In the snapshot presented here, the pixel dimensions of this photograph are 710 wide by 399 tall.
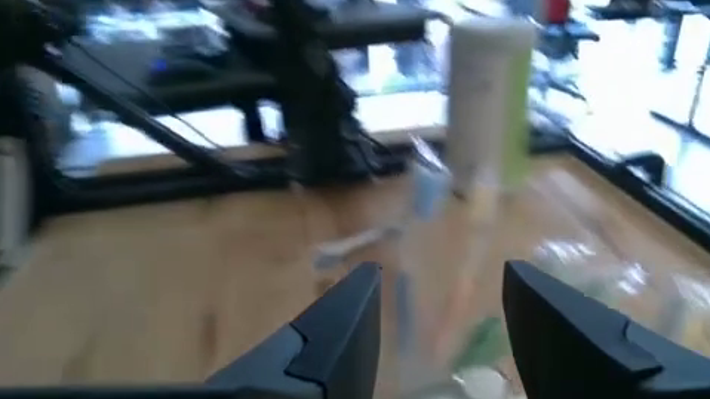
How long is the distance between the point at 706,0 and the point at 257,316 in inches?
117.02

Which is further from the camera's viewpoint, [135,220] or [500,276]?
[135,220]

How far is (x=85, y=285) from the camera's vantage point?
0.50 m

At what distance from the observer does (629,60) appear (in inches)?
135.90

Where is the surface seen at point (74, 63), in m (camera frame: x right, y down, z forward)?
(-0.322, -0.158, 0.584)

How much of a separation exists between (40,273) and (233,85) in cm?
52.0

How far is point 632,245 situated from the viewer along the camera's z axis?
487mm

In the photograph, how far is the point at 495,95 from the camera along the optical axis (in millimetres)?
534

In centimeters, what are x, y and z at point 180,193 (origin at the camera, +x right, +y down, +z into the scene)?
(-22.7, -0.8, 65.4)

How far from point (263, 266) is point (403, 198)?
0.20 m

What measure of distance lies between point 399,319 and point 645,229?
12.24 inches

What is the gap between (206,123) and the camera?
3.019 ft

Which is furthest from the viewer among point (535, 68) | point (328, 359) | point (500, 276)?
point (535, 68)

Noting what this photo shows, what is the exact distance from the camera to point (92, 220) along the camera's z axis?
0.62 meters

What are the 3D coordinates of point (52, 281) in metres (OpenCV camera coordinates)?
(-0.303, 0.082, 0.514)

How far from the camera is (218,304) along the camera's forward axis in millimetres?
461

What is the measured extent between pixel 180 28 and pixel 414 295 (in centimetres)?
101.5

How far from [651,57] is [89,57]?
3931 millimetres

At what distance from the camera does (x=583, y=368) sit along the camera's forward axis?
0.219ft

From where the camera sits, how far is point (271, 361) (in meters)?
0.06

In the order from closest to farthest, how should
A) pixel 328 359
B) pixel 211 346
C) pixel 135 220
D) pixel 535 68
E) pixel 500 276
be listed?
1. pixel 328 359
2. pixel 211 346
3. pixel 500 276
4. pixel 535 68
5. pixel 135 220

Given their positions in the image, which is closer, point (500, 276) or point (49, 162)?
point (500, 276)

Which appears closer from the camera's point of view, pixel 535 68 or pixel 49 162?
pixel 535 68
